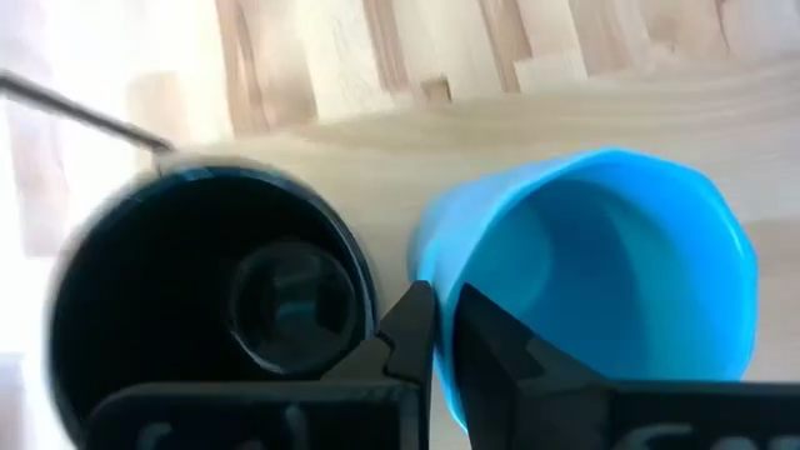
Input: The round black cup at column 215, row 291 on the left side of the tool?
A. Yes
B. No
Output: A
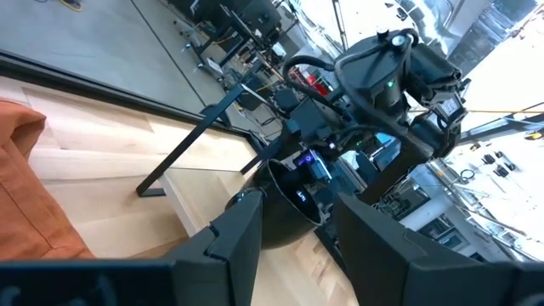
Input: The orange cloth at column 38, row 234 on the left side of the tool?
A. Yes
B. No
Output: A
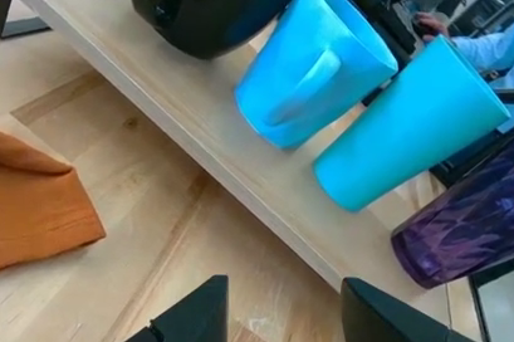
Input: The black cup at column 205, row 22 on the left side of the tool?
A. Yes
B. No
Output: A
